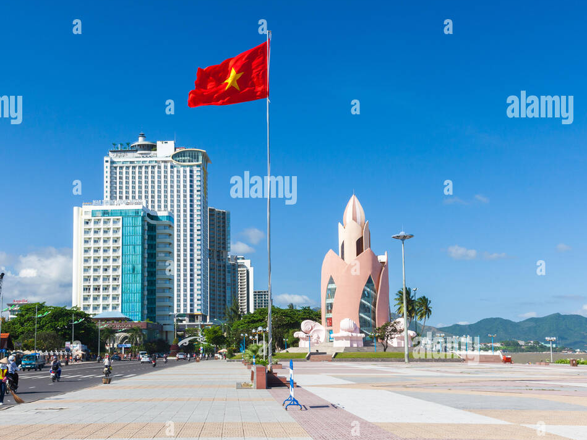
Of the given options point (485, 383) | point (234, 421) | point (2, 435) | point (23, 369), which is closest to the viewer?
point (2, 435)

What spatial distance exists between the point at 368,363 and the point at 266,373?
4271cm

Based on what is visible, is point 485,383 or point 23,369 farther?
point 23,369

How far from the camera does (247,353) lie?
3121 cm

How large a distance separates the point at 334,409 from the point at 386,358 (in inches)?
2407

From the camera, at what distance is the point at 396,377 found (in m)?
37.0

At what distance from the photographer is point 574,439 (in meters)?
11.9

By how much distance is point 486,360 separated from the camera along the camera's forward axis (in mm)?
77230

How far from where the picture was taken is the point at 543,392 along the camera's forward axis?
2539 centimetres

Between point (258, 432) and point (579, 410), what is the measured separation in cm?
1004

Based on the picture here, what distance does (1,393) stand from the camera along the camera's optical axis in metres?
20.3

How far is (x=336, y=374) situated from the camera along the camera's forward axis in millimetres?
39306

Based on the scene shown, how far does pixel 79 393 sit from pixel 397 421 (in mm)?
14869

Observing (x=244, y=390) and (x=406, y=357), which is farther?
(x=406, y=357)

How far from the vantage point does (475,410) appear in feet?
57.5

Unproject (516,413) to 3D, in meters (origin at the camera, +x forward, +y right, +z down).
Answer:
(16.73, 5.65, 4.93)

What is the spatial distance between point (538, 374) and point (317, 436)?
34.8 metres

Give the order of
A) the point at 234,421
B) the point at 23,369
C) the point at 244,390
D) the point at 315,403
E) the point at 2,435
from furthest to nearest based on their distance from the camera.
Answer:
the point at 23,369
the point at 244,390
the point at 315,403
the point at 234,421
the point at 2,435

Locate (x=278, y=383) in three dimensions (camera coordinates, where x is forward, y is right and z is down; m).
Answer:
(27.66, -0.67, 6.99)

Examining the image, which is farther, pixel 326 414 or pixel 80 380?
pixel 80 380

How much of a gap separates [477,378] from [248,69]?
21.5 metres

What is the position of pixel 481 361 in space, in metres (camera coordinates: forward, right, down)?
(75.81, 21.68, 16.39)

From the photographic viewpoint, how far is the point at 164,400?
69.0ft
